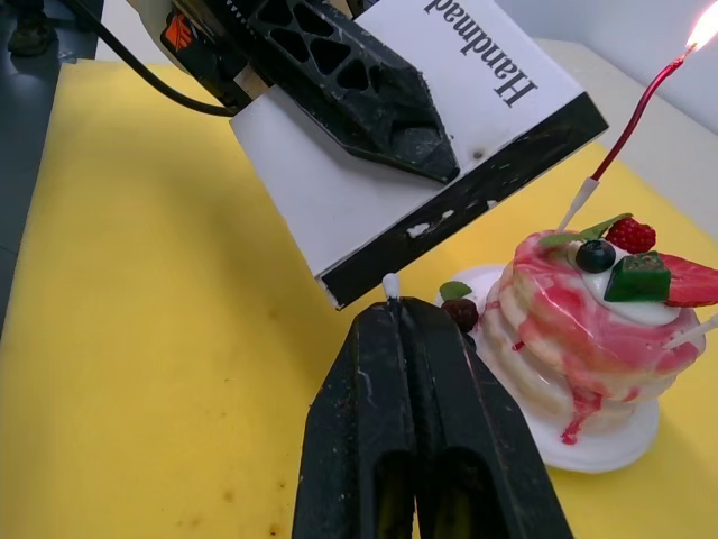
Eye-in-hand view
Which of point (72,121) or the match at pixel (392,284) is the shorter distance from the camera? The match at pixel (392,284).
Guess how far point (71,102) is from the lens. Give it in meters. 0.308 meters.
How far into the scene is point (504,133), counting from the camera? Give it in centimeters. 10.1 centimeters.
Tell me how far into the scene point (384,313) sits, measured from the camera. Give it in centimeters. 8.8 centimeters.
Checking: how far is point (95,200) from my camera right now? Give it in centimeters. 24.8 centimeters.
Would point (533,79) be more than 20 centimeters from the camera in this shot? No.
